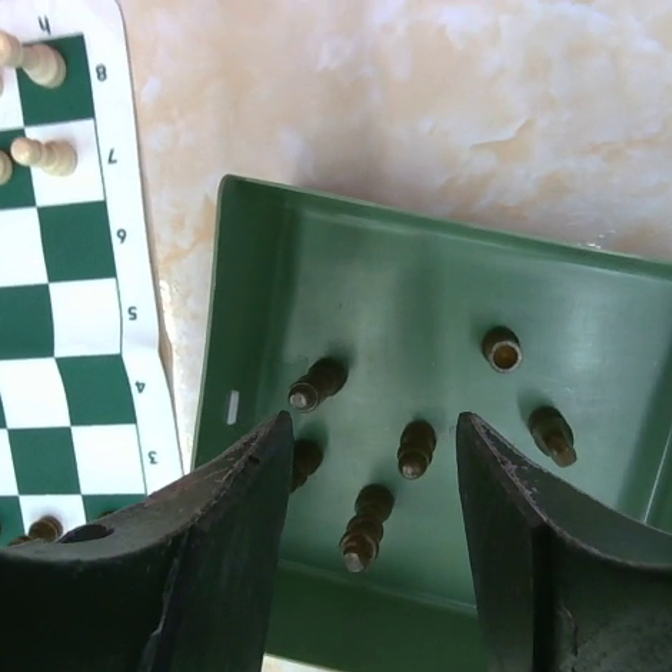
What's the remaining forward stroke to the board seen at (53, 422)?
Roughly 7 centimeters.
Say whether the arm needs to shift left or right to align with the green tray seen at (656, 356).
Right.
Where does the board seen at (53, 422) sit laterally compared with the fingertips?
17 centimeters left.
how far ahead along the gripper direction is the green tray
Roughly 7 centimeters.
